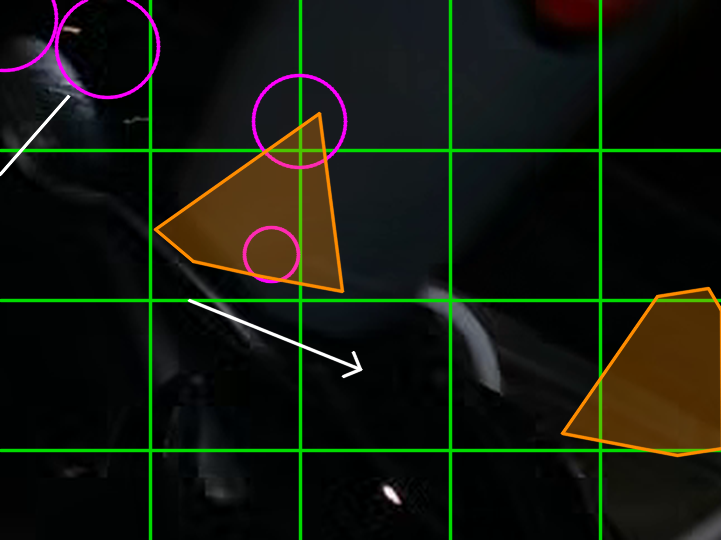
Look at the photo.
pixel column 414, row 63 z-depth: 264 mm
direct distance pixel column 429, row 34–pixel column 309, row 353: 136 mm
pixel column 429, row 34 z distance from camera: 258 mm
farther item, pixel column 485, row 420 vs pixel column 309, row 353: Pixel column 309, row 353
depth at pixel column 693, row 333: 569 mm
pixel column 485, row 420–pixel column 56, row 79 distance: 258 mm
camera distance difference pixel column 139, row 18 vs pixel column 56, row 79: 91 mm
